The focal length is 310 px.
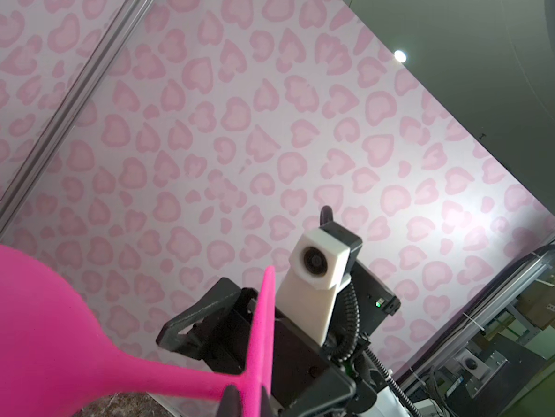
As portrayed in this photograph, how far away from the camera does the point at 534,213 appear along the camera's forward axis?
2.636 feet

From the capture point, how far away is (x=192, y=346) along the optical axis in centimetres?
23.7

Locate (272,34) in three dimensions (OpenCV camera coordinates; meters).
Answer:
(-0.017, -0.352, 0.703)

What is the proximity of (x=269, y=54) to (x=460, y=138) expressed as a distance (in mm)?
469

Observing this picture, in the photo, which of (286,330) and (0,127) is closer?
(286,330)

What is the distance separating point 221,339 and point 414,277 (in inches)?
26.53

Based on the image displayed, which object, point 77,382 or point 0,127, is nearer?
point 77,382

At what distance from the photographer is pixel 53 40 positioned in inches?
20.90

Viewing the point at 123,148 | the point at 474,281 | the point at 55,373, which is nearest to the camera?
the point at 55,373

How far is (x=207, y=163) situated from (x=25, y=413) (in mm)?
678

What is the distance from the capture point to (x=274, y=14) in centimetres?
69.6

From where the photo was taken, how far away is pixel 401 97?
2.472ft

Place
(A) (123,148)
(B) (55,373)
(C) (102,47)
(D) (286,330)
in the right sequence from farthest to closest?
1. (A) (123,148)
2. (C) (102,47)
3. (D) (286,330)
4. (B) (55,373)

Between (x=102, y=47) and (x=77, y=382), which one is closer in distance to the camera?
(x=77, y=382)

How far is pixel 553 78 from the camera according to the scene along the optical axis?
7.051 ft

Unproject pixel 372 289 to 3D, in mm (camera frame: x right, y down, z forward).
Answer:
(88, 73, 309)

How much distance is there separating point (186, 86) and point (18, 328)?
692mm

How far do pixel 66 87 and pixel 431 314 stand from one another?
98.9 centimetres

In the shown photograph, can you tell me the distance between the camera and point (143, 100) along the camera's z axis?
27.49 inches

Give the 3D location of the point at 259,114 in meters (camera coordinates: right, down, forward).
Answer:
(-0.047, -0.200, 0.731)

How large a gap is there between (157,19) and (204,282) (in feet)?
1.894

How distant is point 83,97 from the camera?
663 mm

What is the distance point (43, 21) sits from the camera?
49.0 cm
